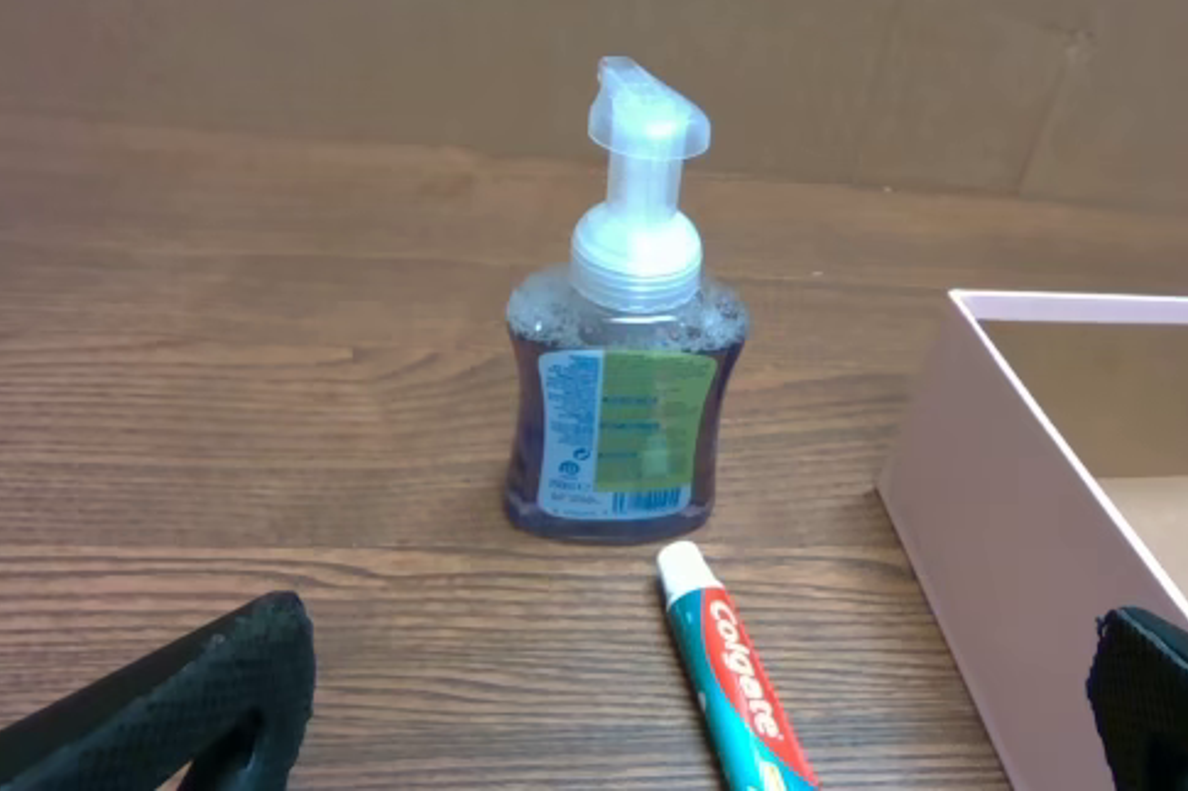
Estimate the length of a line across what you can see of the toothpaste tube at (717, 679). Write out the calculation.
Actual span ~ 2.3 cm
Edges: (694, 690), (761, 659)
Span in pixels = sqrt((761 - 694)**2 + (690 - 659)**2) = 74 px
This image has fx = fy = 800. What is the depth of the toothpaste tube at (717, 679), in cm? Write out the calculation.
Distance from the camera = focal length * actual span / span in pixels = 800 * 2.3 / 74 = 24.9 cm
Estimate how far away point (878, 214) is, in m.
0.597
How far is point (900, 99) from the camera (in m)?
0.600
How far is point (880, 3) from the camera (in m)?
0.556
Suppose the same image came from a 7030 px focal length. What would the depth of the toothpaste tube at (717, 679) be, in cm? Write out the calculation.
Distance from the camera = focal length * actual span / span in pixels = 7030 * 2.3 / 74 = 218.5 cm
